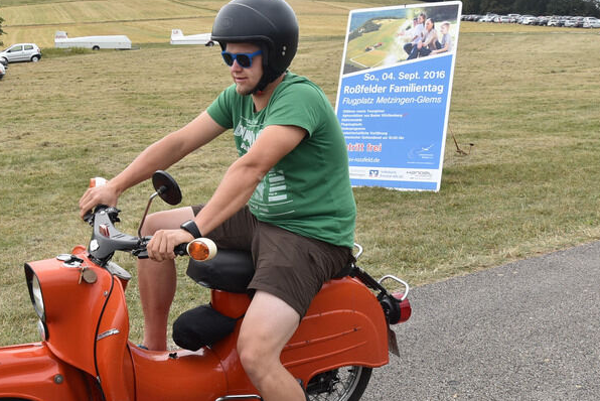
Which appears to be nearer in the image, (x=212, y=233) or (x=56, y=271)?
(x=56, y=271)

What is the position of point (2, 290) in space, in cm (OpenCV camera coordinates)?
(-226, 69, 566)

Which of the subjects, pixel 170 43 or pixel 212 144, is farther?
pixel 170 43

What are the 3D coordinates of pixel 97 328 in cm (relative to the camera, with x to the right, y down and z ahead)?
(-70, 44, 257)

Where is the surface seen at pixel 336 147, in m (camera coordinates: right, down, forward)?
(0.14, -0.20, 2.86)

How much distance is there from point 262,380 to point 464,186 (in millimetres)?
7004

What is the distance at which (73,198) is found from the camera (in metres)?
9.26

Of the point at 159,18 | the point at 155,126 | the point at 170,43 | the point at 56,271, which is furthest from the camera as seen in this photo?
the point at 159,18

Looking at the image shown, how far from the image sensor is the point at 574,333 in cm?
444

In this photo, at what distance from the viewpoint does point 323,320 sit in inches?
121

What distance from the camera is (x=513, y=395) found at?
3.70 meters

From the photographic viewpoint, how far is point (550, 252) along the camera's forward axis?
20.2ft

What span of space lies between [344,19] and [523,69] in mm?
36623

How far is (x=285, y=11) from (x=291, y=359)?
4.45ft

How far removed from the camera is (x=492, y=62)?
3316cm

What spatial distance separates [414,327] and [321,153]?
2064mm

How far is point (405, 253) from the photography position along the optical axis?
20.8ft

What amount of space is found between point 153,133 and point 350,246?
41.6ft

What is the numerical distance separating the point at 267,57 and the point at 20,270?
4192 millimetres

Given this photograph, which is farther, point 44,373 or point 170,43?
point 170,43

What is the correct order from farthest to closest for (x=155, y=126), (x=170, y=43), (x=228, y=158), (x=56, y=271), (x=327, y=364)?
(x=170, y=43) > (x=155, y=126) > (x=228, y=158) > (x=327, y=364) > (x=56, y=271)

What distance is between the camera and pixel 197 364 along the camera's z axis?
115 inches

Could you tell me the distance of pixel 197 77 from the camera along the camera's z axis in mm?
29419
